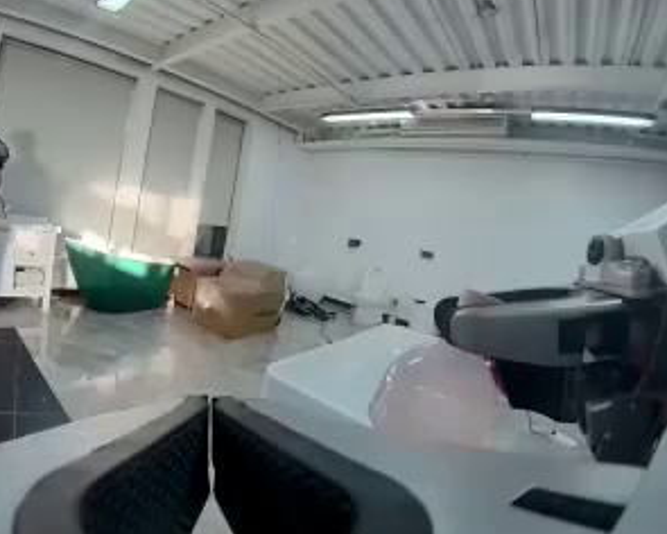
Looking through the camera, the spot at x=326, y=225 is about 571 cm away.
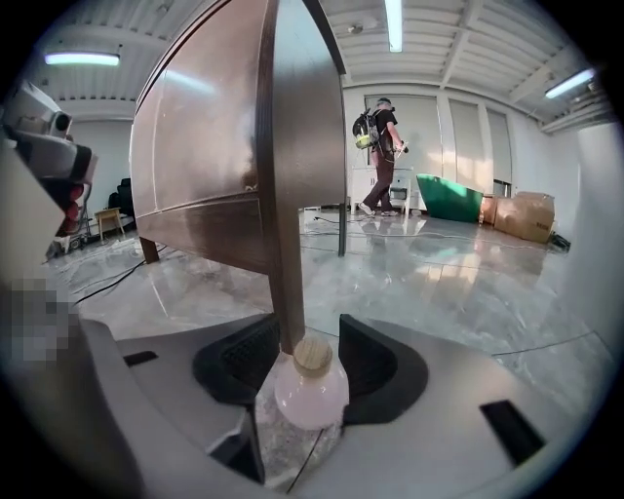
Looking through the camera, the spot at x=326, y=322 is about 25 cm away.
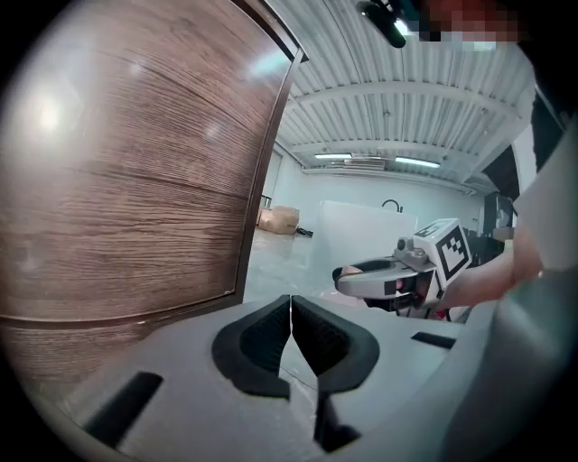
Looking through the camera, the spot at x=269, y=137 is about 19 cm away.
